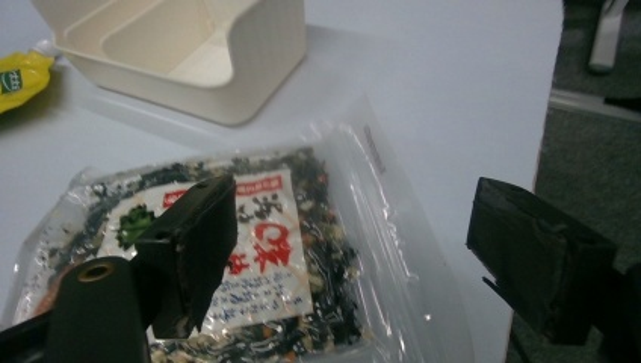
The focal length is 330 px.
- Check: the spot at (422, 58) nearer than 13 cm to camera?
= no
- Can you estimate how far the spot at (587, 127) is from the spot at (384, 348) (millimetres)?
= 1252
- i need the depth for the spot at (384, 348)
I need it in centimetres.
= 17.4
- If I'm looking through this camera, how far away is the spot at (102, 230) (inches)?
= 8.1
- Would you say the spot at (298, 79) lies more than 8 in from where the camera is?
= yes
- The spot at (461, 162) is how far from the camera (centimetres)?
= 23.9
